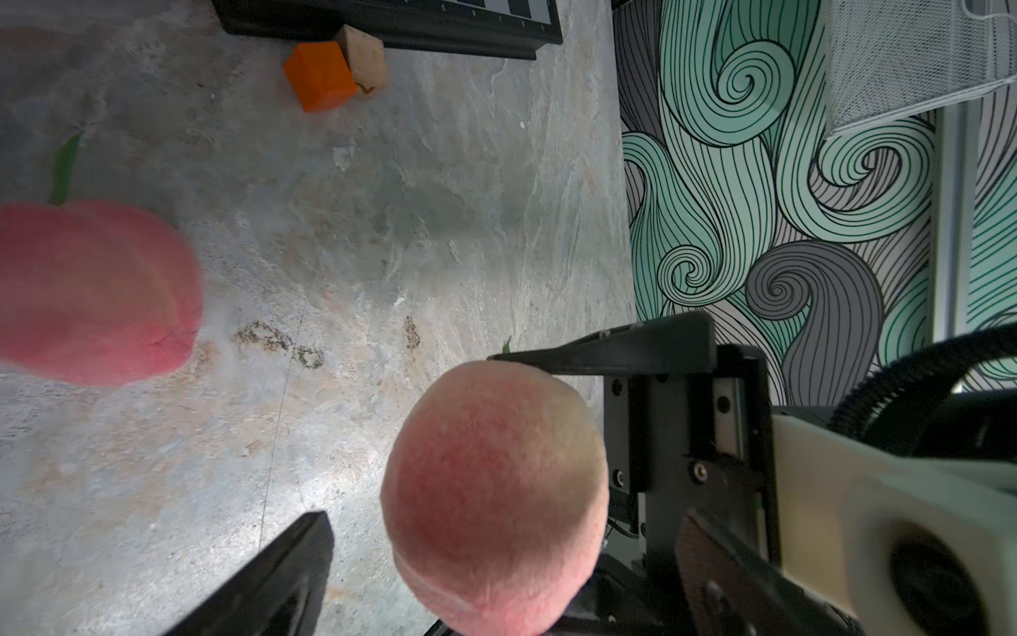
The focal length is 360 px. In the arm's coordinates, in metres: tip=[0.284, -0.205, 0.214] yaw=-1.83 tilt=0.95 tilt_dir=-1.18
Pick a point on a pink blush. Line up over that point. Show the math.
Pink blush: at (496, 495)
Going straight down, the gripper lands at: (501, 525)
Offset right in the image ≈ -0.002 m
Offset up in the image ≈ 0.008 m
Image right, in the arm's axes = (cos(yaw), sin(yaw)) = (cos(-1.83), sin(-1.83)) = (-0.256, -0.967)
Image up, in the arm's axes = (-sin(yaw), cos(yaw)) = (0.967, -0.256)
Move = offset right · image right + offset up · image up = -0.002 · (-0.256, -0.967) + 0.008 · (0.967, -0.256) = (0.008, 0.000) m
New position = tip + move = (0.284, -0.205) + (0.008, 0.000) = (0.292, -0.205) m
Length of the move = √(0.008² + 0.000²) = 0.008 m
Lined up before moving (within 0.02 m)? 0.008 < 0.02, so yes
